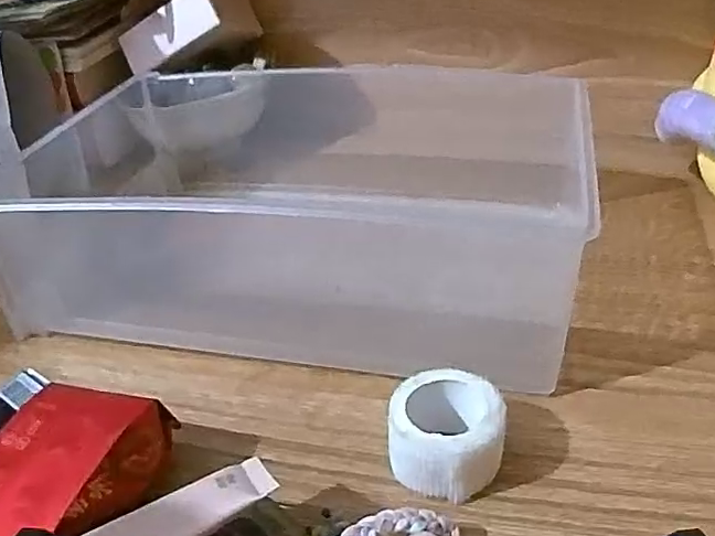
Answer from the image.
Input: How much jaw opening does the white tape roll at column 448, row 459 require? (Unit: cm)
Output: 3.6 centimetres
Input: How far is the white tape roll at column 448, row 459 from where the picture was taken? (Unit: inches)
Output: 8.0 inches
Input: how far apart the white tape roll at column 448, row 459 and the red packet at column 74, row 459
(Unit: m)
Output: 0.117 metres
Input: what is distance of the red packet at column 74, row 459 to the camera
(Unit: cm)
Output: 20.1 centimetres
